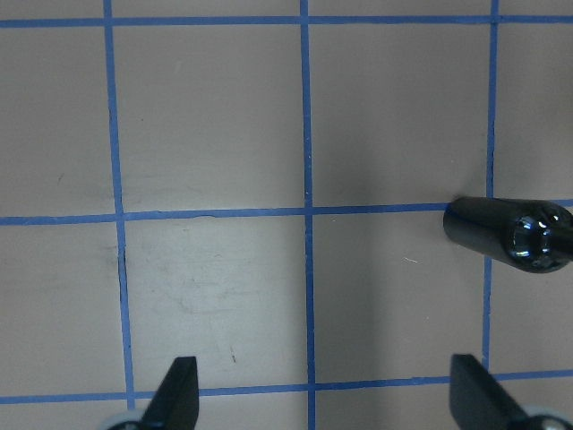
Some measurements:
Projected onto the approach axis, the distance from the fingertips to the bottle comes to 23cm.
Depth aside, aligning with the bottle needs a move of 21cm to the right and 1cm up.
